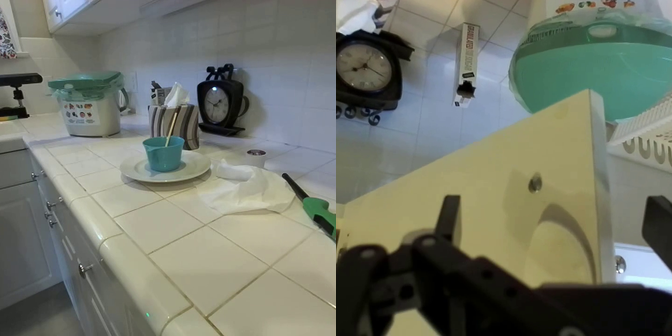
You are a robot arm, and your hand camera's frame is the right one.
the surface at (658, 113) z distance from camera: 0.953 m
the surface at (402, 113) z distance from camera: 0.840 m
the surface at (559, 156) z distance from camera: 0.173 m
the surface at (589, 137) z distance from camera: 0.162 m
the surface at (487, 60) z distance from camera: 0.926 m
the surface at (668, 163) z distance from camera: 1.168 m
